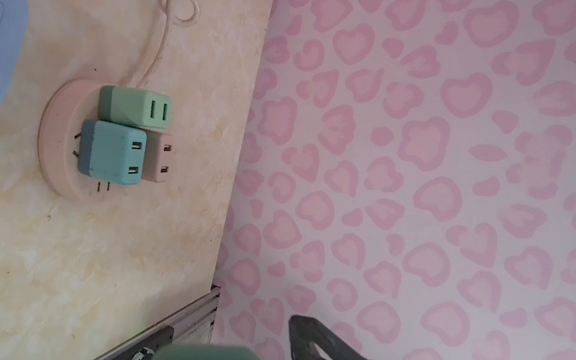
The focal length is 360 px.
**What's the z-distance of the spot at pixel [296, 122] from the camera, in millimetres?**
Depth: 758 mm.

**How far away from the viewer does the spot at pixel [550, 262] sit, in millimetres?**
Approximately 679 mm.

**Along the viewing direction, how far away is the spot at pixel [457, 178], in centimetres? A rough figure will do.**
Its depth is about 71 cm.

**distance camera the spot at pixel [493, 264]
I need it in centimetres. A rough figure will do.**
The camera is 69 cm from the spot at pixel [493, 264].

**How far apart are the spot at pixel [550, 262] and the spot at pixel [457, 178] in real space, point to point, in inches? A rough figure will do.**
About 7 in.

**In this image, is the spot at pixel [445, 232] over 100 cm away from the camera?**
No

